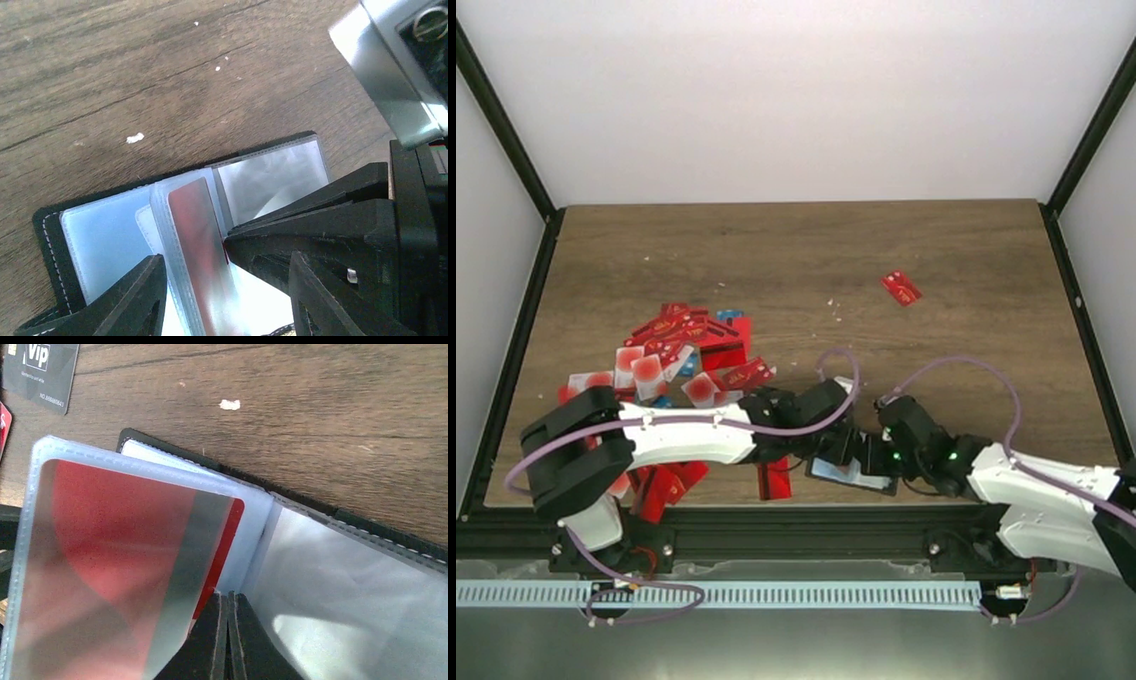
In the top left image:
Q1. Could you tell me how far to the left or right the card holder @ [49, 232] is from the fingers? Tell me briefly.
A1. It's 78 mm left.

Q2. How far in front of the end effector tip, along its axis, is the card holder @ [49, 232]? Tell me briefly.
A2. Close to 24 mm.

